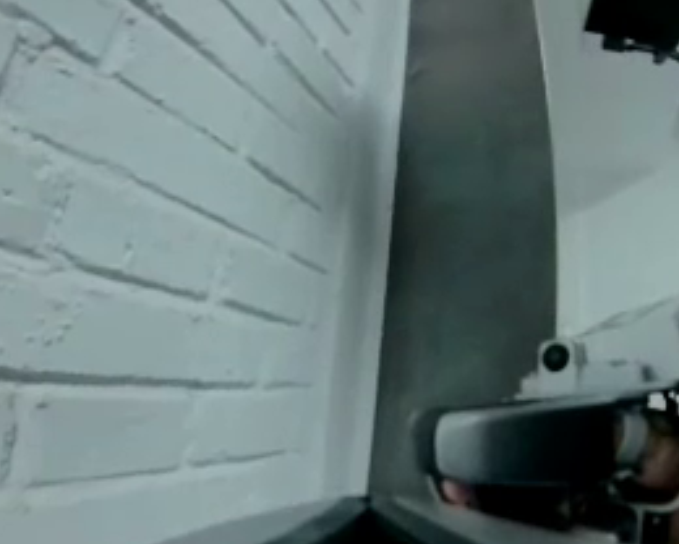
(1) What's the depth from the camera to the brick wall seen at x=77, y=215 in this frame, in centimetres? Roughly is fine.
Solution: Roughly 20 centimetres from the viewpoint.
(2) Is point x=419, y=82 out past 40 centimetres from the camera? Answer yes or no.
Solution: Yes.
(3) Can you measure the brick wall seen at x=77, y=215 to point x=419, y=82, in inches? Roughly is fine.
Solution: Straight line: 19 inches.
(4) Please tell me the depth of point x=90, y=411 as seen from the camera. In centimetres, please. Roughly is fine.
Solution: Looks like 20 centimetres.
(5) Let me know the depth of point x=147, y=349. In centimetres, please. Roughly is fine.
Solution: About 24 centimetres.
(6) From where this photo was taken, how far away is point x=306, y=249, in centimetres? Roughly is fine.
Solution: 39 centimetres, roughly.
